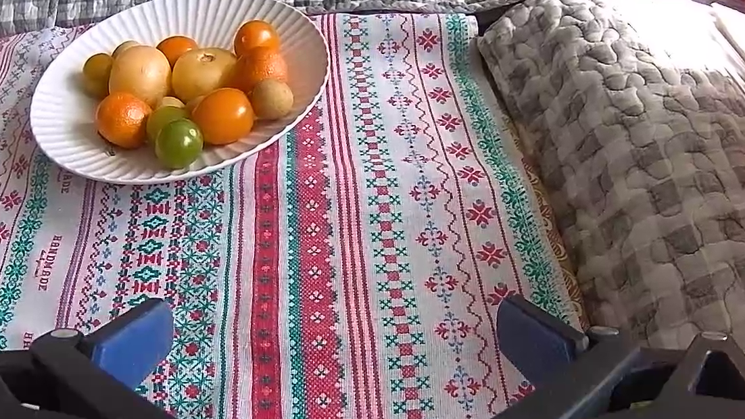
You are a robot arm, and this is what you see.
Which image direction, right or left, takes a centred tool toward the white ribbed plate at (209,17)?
Left

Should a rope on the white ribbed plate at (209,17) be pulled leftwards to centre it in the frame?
No

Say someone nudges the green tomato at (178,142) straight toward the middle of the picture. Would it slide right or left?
Right

